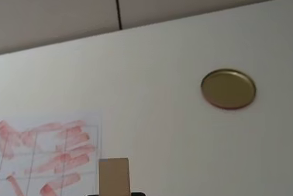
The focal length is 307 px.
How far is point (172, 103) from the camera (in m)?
0.386
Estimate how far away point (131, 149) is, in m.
0.356
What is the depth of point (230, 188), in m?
0.311
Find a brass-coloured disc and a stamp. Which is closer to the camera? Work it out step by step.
Brass-coloured disc: at (228, 88), depth ≈ 38.7 cm
Stamp: at (115, 190), depth ≈ 15.8 cm
Depths: 15.8 < 38.7
Closer to the camera: stamp
